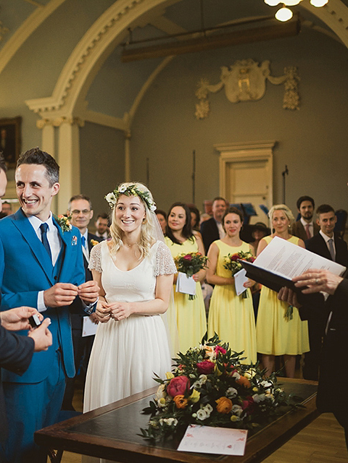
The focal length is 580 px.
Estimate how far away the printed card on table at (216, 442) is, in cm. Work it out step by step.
Endpoints: (182, 437), (245, 443)
True size ≈ 22.1 cm
Size in the image = √((245 - 182)² + (443 - 437)²) = 63 px
Depth = focal length × true size / size in the image = 580 × 22.1 / 63 = 203.5 cm
